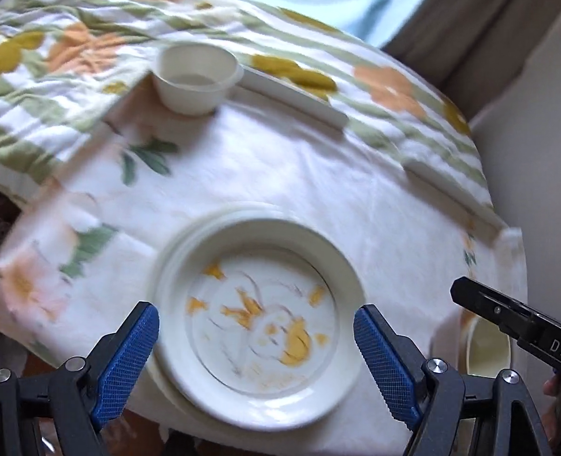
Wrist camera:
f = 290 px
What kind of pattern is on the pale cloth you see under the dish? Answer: Pink flowers with green leaves
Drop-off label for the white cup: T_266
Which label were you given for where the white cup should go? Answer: The white cup should go to T_266.
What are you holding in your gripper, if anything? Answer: Nothing
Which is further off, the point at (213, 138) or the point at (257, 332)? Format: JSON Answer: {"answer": "point at (213, 138)"}
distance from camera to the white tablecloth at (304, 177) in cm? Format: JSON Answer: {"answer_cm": 34.1}
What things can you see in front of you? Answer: I can see a white dish with yellow figures, white cups, a floral cloth and a patterned fabric with stripes and leaves.
